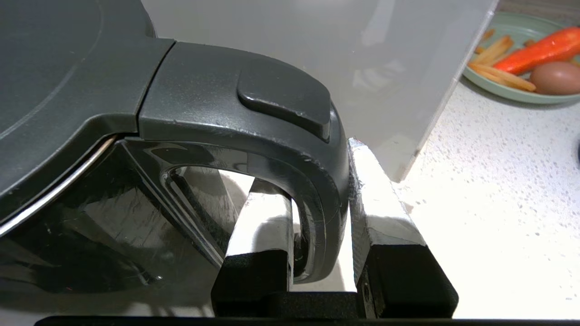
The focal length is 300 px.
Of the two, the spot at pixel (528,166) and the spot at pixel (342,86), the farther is the spot at pixel (528,166).
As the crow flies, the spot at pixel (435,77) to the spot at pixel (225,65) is 13.7 cm.
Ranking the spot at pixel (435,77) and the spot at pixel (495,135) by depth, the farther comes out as the spot at pixel (495,135).
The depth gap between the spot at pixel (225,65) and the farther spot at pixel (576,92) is 27.5 cm.
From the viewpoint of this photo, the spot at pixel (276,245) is 8.1 cm away.
